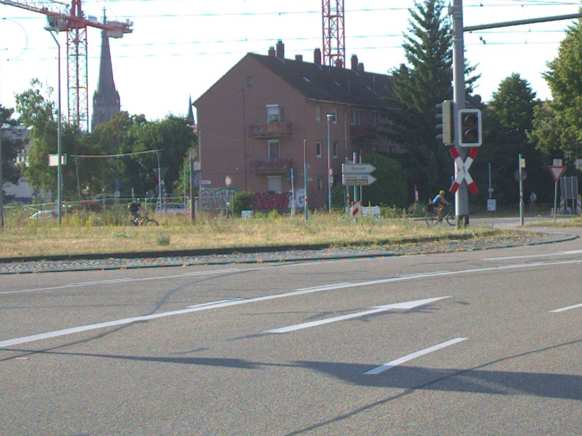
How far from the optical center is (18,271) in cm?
2814

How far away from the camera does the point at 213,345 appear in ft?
53.9

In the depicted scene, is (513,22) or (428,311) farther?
(513,22)

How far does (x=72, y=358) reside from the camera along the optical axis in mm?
15506

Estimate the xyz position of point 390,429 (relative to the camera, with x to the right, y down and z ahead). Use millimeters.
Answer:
(614, 1297, 10849)

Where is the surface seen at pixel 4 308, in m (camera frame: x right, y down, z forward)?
(-3.40, 1.07, 21.07)

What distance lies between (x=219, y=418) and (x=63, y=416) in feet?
3.44

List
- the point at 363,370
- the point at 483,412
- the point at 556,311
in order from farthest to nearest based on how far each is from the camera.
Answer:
the point at 556,311 > the point at 363,370 > the point at 483,412

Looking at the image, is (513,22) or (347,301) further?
(513,22)

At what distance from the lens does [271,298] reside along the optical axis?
73.3 ft

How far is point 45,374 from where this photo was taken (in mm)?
14205

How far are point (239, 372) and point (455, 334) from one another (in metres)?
3.73

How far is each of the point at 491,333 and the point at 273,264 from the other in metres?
12.8

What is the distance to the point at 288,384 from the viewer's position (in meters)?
13.3

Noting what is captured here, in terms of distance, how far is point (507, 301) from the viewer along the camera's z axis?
21.1 meters

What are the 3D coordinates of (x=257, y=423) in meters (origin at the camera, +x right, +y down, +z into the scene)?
(-0.21, 1.30, 11.14)

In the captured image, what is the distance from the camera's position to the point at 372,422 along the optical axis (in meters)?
11.3

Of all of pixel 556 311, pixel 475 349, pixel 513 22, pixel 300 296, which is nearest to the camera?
pixel 475 349

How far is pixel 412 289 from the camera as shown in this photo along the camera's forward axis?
23682mm

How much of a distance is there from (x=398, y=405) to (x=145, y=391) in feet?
6.81

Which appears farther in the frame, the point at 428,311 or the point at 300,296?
the point at 300,296

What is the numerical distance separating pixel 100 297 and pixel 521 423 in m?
12.1

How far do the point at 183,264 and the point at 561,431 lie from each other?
62.0 ft
